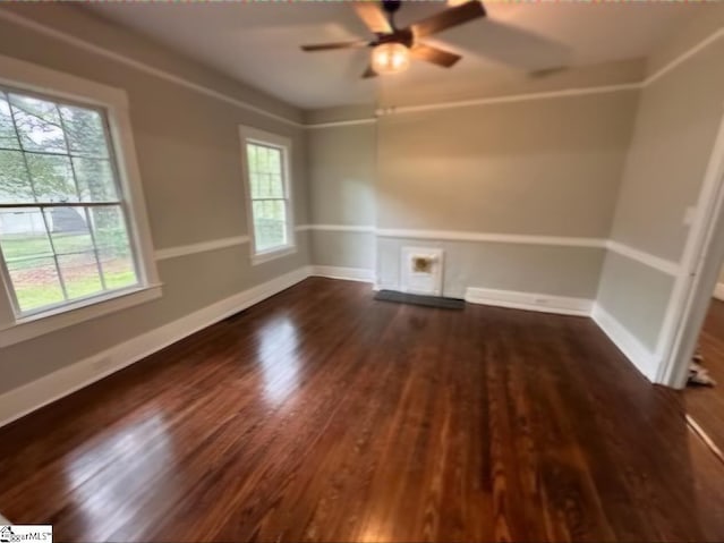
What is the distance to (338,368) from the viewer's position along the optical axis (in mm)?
2515

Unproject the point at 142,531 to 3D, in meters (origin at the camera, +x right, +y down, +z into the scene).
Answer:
(-0.96, 1.13, 1.30)

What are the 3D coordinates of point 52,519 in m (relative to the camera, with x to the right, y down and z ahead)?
(-1.40, 1.12, 1.35)

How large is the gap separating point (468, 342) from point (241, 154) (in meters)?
3.34

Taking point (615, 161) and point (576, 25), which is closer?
point (576, 25)

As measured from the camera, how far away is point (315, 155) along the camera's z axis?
4876mm

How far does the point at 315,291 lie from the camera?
14.7 ft

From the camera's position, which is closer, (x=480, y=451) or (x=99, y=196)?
(x=480, y=451)

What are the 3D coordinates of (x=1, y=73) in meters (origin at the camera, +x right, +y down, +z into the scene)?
(-2.13, -1.17, 1.76)

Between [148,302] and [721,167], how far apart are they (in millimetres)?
4364

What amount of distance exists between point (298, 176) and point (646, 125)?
4145 mm

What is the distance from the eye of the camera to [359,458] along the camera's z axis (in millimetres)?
1668

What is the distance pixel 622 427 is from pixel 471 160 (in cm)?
294

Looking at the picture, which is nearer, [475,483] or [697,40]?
[475,483]

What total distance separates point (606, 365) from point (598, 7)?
2.70 metres

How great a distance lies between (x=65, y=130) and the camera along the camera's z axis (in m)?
2.13

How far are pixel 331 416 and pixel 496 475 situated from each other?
1.00 meters

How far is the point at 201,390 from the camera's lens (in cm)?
224

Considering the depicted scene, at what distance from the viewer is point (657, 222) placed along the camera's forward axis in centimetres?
244

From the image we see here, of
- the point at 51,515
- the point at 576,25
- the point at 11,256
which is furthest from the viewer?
the point at 576,25

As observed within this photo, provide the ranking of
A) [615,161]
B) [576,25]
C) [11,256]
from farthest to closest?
[615,161] > [576,25] > [11,256]

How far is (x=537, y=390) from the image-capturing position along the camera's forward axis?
7.33 feet

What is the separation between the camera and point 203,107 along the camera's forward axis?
3073 mm
